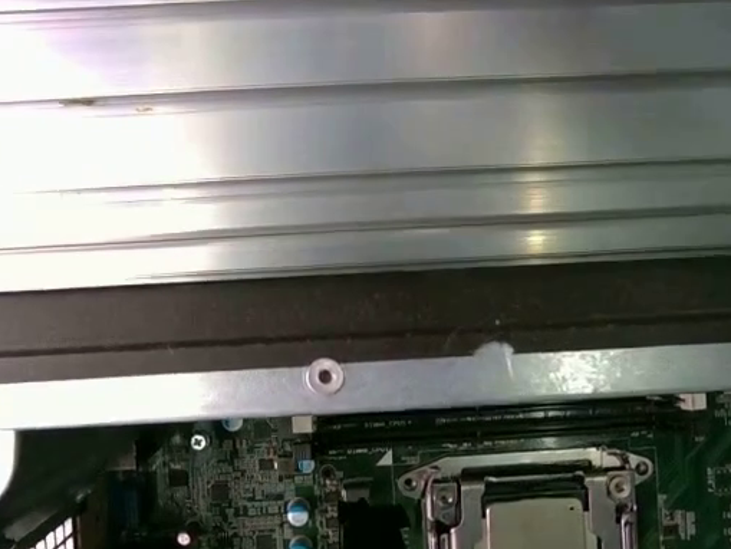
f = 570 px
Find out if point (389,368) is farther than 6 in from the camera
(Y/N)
N
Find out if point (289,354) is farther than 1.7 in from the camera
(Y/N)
Y
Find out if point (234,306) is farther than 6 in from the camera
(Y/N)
N
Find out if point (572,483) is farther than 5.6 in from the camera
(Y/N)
Y
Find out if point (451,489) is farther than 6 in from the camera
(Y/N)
Y
